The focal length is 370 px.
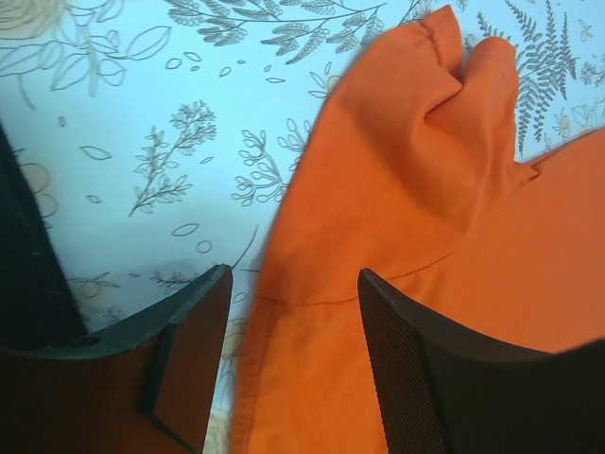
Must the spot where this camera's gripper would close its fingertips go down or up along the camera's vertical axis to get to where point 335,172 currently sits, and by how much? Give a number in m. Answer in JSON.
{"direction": "up", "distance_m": 0.047}

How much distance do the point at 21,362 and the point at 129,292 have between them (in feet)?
0.385

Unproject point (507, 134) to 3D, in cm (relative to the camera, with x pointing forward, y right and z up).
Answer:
(23.1, 13.4, 6.0)

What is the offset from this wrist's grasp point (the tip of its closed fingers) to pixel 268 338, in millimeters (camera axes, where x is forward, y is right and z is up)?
(31, -11, -34)

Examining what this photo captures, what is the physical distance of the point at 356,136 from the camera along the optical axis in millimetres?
190

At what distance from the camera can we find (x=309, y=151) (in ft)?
0.591

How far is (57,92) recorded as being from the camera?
0.432 ft

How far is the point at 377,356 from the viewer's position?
11.3cm

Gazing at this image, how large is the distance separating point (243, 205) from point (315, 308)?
6.5cm

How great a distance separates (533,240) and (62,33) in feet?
1.042

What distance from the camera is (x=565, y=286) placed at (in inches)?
12.41

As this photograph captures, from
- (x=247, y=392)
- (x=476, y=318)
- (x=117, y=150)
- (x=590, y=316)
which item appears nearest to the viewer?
(x=117, y=150)

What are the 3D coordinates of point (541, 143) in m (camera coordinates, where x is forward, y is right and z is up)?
(0.273, 0.183, 0.065)

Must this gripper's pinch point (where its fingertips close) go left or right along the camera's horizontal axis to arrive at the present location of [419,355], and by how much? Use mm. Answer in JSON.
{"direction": "right", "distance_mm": 27}

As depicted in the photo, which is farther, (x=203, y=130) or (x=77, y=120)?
(x=203, y=130)

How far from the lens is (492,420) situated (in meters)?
0.053

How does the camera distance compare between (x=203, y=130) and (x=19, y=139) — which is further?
(x=203, y=130)

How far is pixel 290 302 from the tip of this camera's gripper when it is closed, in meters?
0.038

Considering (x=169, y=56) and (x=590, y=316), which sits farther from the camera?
(x=590, y=316)

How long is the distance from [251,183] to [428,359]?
120 millimetres

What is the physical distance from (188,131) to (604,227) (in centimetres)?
37.4

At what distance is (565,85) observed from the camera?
0.277 m

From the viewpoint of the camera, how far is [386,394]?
0.339 feet

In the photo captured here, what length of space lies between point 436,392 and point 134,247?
0.416ft

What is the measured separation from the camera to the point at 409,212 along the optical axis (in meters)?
0.214

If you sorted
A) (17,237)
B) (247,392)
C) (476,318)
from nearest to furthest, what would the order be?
(17,237) → (247,392) → (476,318)

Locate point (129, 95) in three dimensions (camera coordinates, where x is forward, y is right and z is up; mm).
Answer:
(143, -64, 52)
